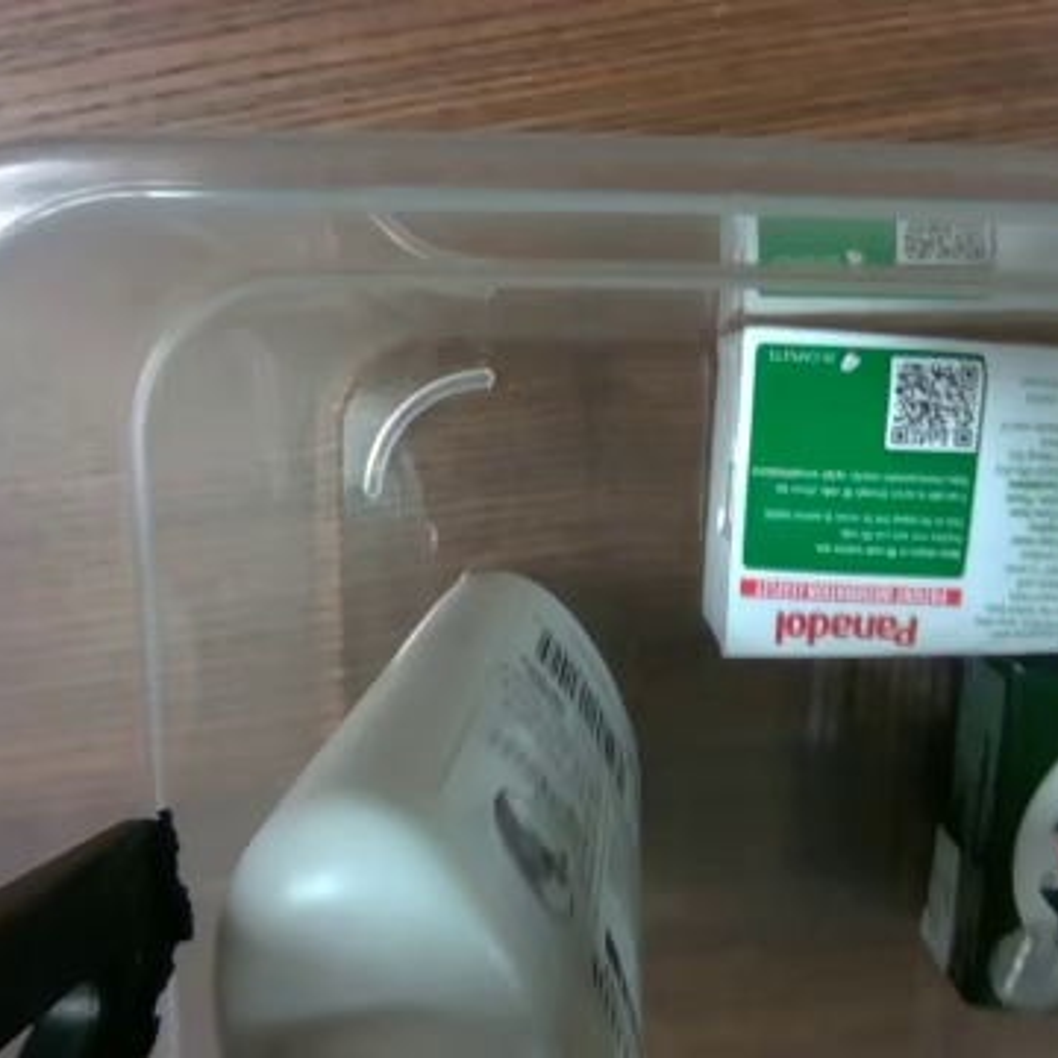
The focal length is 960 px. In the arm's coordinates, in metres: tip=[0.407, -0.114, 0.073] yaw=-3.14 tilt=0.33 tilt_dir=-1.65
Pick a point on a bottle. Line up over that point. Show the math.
Bottle: pixel (433, 894)
Spot straight below the gripper: (612, 653)
Gap right in the image ≈ -0.017 m
Gap up in the image ≈ 0.004 m
Image right, in the arm's axes = (cos(yaw), sin(yaw)) = (cos(-3.14), sin(-3.14)) = (-1.000, -0.002)
Image up, in the arm's axes = (-sin(yaw), cos(yaw)) = (0.002, -1.000)
Move = gap right × image right + gap up × image up = -0.017 × (-1.000, -0.002) + 0.004 × (0.002, -1.000) = (0.017, -0.004) m
New position = tip + move = (0.407, -0.114) + (0.017, -0.004) = (0.424, -0.118) m
Distance to move = √(0.017² + (-0.004)²) = 0.017 m
Lined up already (within 0.02 m)? 0.017 < 0.02, so yes
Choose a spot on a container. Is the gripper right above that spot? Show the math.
Container: pixel (263, 380)
Spot straight below the gripper: (612, 653)
Gap right in the image ≈ -0.063 m
Gap up in the image ≈ 0.050 m
Image right, in the arm's axes = (cos(yaw), sin(yaw)) = (cos(-3.14), sin(-3.14)) = (-1.000, -0.002)
Image up, in the arm's axes = (-sin(yaw), cos(yaw)) = (0.002, -1.000)
Move = gap right × image right + gap up × image up = -0.063 × (-1.000, -0.002) + 0.050 × (0.002, -1.000) = (0.063, -0.050) m
New position = tip + move = (0.407, -0.114) + (0.063, -0.050) = (0.470, -0.164) m
Distance to move = √(0.063² + (-0.050)²) = 0.080 m
Lined up (within 0.02 m)? 0.080 ≥ 0.02, so no
